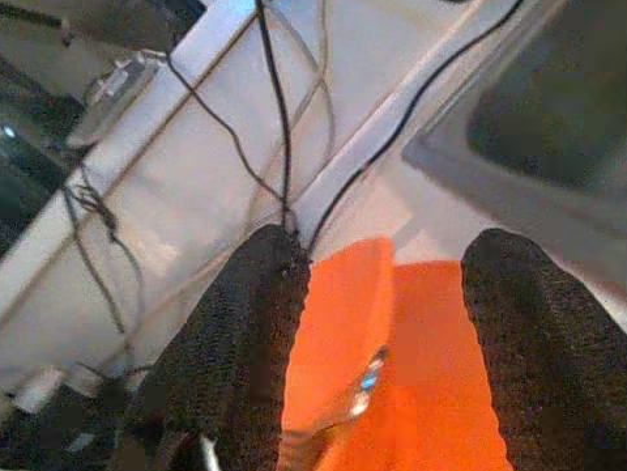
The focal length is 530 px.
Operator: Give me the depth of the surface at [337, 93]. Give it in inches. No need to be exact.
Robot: Maybe 22 in.
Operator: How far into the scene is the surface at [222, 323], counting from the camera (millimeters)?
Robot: It's about 73 mm away.
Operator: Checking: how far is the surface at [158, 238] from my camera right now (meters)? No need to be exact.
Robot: Around 0.60 m.
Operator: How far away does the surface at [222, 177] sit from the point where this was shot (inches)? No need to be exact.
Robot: About 23 in from the camera.
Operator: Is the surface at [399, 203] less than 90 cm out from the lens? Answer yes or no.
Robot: yes
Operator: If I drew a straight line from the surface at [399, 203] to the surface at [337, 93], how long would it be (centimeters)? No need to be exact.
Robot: Around 18 cm.
